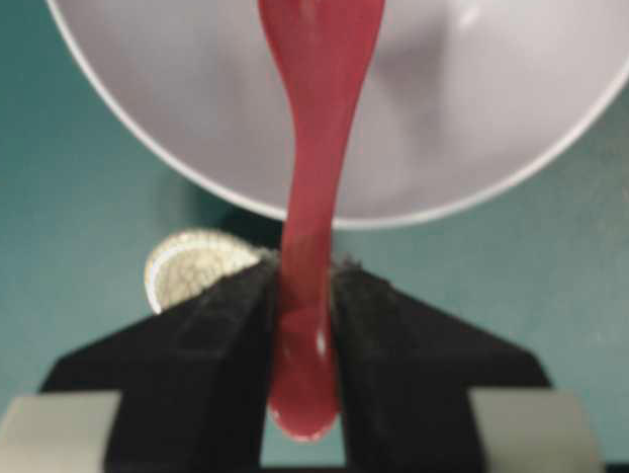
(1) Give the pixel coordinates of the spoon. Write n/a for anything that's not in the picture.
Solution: 312,144
